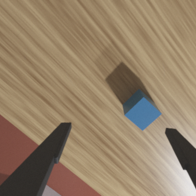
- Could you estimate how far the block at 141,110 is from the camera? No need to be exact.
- 8 inches
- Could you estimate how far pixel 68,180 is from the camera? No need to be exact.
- 55 inches
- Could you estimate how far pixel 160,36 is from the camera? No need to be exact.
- 8 inches
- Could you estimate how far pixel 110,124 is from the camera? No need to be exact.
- 10 inches
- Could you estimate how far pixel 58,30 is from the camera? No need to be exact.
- 8 inches
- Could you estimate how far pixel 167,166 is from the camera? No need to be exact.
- 11 inches
